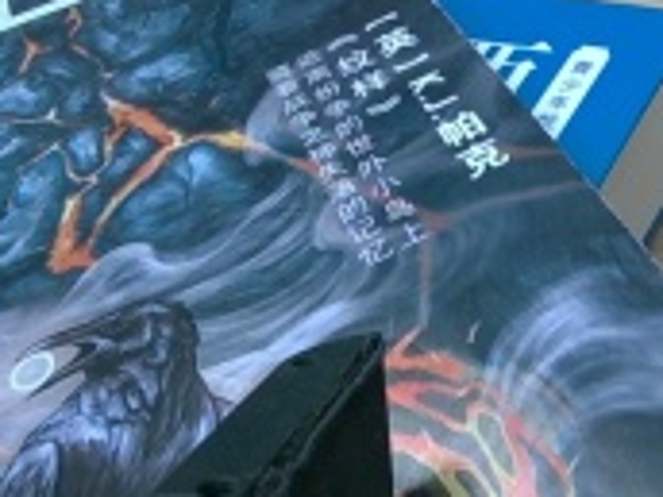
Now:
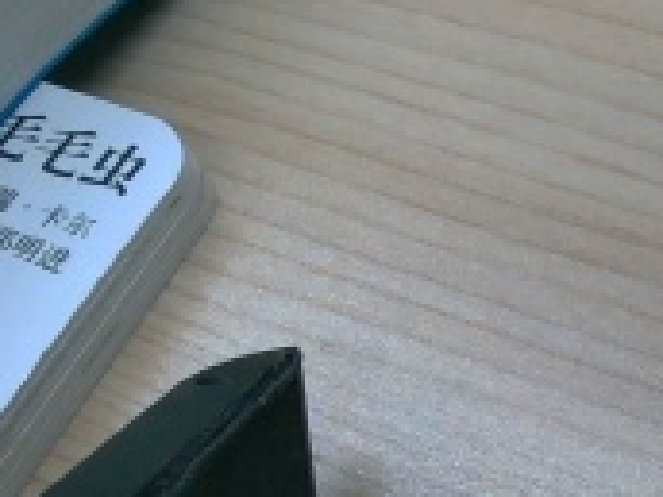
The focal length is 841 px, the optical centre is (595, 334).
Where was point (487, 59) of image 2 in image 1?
out of view
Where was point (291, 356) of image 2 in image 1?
on the gripper
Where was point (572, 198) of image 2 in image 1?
out of view
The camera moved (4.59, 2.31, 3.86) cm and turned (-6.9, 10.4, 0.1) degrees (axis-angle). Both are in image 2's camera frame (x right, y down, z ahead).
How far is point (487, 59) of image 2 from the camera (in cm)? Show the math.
Match in image 1: out of view, so can't triangulate
Depth by eye ~ 13.5 cm
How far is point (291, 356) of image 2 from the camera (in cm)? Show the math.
Match in image 1: it moves with the camera, so can't triangulate
Depth by eye ~ 8.3 cm
